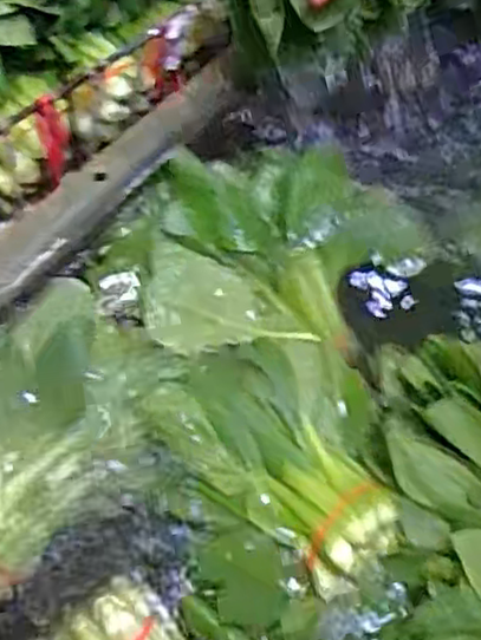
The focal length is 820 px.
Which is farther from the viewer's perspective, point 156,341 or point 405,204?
point 405,204

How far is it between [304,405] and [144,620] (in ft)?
0.574

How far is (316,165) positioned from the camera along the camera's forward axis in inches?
27.27

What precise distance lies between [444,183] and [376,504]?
0.982 ft

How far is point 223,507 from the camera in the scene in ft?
1.865

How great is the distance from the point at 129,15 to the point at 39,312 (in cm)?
36.7

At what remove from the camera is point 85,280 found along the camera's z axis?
61.4 centimetres

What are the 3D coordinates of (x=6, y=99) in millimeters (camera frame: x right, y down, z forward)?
(-214, -202, 726)

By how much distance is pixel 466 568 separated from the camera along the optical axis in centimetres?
54.5

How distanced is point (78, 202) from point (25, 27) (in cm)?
19.5

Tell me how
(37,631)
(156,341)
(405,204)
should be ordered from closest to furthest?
1. (37,631)
2. (156,341)
3. (405,204)

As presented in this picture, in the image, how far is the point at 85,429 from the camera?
1.879ft

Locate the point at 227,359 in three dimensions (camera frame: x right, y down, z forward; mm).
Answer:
(-10, 27, 608)

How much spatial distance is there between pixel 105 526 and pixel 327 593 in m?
0.148

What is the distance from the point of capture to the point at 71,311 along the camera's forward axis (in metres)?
0.601

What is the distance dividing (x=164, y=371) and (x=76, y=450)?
3.22 inches

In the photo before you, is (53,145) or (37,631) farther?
(53,145)

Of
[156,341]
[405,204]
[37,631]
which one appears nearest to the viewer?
[37,631]

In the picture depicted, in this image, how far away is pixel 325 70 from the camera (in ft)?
2.143

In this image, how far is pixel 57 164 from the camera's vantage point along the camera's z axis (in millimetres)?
747

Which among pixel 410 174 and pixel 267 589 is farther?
pixel 410 174

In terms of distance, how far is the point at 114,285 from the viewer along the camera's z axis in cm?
61.6

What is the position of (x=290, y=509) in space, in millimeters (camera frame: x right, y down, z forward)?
(32, 122, 567)
